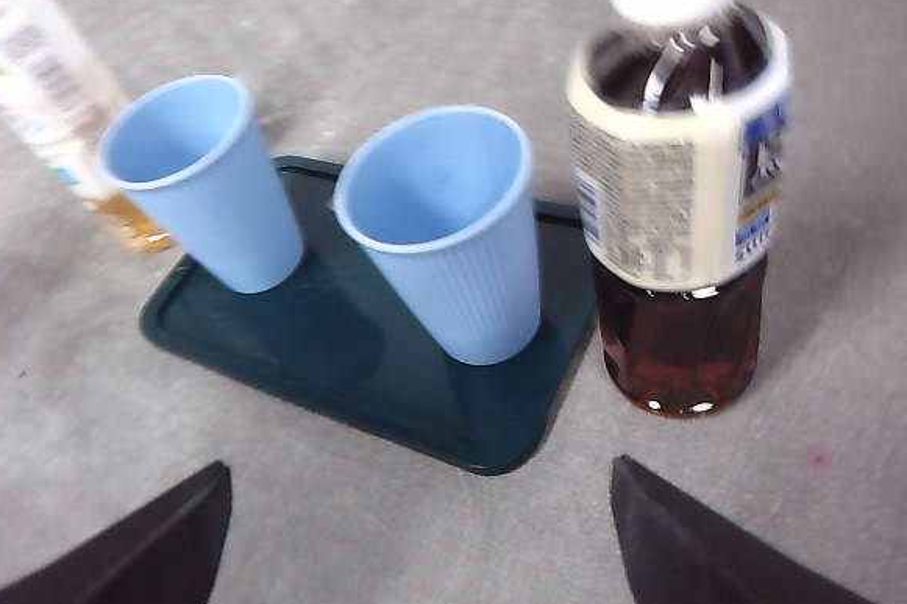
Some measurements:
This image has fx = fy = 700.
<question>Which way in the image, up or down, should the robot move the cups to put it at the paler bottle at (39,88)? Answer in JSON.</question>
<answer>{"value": "up"}</answer>
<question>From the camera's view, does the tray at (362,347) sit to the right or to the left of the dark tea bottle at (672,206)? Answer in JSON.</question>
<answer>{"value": "left"}</answer>
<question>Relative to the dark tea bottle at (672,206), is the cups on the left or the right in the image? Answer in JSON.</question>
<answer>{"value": "left"}</answer>
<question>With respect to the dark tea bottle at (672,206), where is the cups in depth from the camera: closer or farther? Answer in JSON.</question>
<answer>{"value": "farther"}</answer>
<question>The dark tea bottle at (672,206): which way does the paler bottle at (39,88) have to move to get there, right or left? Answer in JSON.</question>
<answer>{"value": "right"}</answer>
